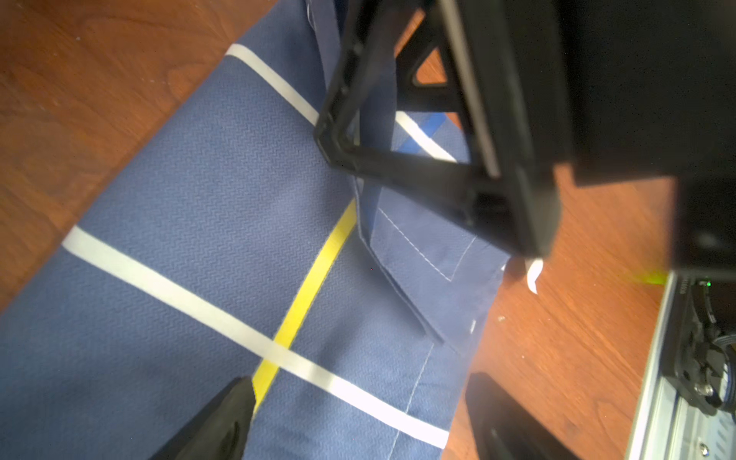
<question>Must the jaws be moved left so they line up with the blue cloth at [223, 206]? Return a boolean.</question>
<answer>true</answer>
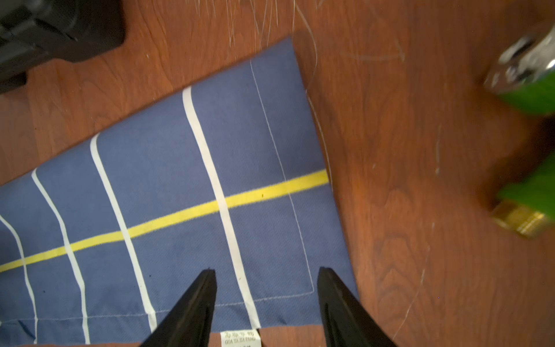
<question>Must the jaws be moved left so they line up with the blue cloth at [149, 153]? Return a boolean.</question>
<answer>true</answer>
